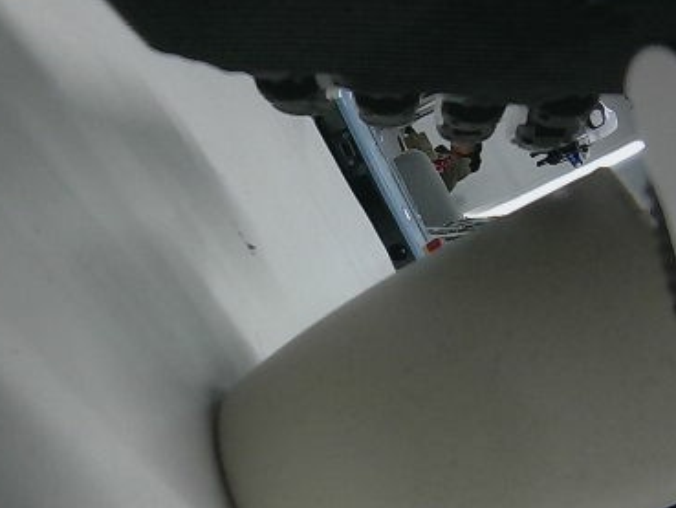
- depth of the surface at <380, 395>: 16.9 cm.
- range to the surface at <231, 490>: 18.8 cm.
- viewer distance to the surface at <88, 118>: 21.1 cm.
